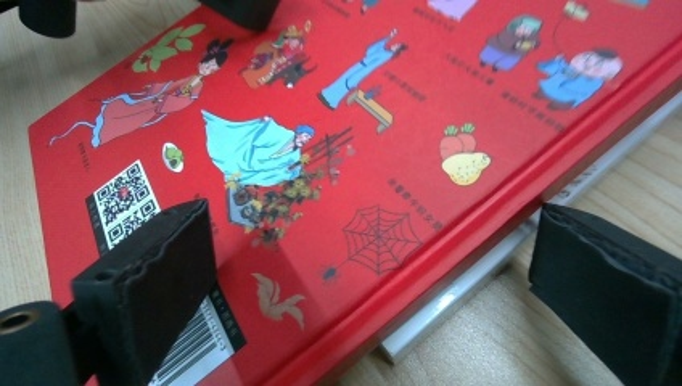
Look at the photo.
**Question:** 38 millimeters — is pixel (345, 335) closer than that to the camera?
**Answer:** No

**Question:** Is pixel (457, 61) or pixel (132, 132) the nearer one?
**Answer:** Pixel (457, 61)

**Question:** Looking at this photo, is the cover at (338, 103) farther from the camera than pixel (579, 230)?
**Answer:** Yes

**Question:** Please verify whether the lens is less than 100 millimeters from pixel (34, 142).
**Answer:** No

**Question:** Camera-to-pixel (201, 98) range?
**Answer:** Approx. 138 millimeters

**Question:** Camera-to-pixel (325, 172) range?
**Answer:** Approx. 100 millimeters

